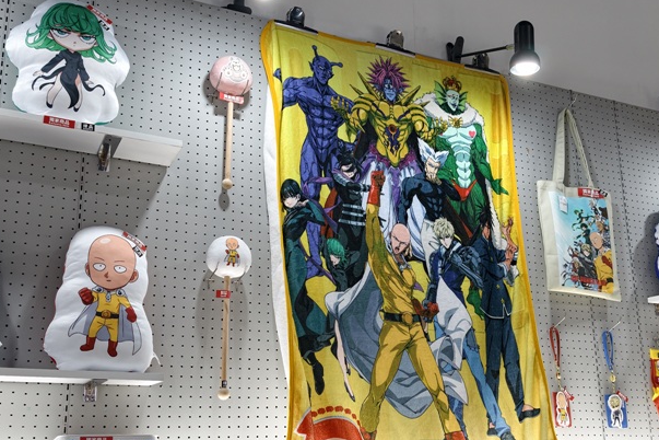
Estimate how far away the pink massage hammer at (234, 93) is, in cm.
204.3
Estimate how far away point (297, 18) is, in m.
2.275
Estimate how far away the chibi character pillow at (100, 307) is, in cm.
179.1
